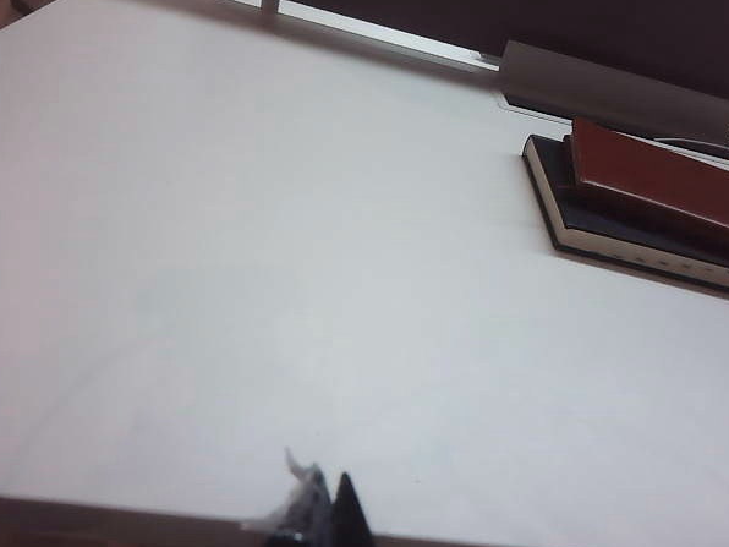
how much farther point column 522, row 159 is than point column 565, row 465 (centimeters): 29.0
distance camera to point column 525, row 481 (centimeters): 25.4
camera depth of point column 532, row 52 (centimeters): 73.6
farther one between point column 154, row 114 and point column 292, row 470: point column 154, row 114
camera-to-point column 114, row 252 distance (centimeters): 31.1
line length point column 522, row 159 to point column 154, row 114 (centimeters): 34.4
